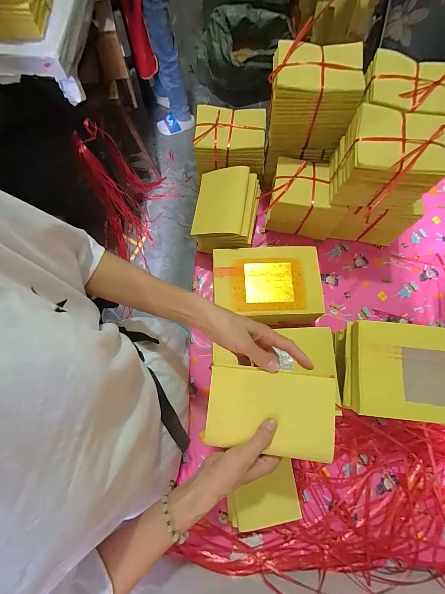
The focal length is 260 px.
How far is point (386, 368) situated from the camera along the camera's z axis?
0.43m

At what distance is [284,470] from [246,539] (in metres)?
0.15

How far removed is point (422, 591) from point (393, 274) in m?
0.62

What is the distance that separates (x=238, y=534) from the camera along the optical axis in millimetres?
484

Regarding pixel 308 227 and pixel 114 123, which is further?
pixel 114 123

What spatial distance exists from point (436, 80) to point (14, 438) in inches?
30.50

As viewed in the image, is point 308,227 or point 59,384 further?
point 308,227

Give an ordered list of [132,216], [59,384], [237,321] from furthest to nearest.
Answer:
[132,216] → [237,321] → [59,384]

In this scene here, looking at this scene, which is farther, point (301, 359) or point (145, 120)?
point (145, 120)

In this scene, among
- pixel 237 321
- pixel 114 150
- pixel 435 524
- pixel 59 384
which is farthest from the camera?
pixel 114 150

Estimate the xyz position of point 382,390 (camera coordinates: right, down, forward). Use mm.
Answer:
(267, 157, 425)

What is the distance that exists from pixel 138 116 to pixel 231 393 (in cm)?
185.2

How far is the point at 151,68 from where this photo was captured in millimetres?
1409

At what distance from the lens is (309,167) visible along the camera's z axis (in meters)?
0.59

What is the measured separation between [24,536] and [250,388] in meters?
0.24

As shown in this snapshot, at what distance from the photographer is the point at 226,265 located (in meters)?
0.58

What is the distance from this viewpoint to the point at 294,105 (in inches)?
20.44

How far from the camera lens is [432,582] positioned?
1.474 ft

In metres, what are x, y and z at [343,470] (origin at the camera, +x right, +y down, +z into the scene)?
(0.254, 0.363, 0.526)

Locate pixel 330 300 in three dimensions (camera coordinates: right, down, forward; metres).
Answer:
(0.267, 0.011, 0.643)

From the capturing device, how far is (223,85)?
67.90 inches

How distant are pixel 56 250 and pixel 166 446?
324mm

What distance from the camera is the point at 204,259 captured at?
666mm
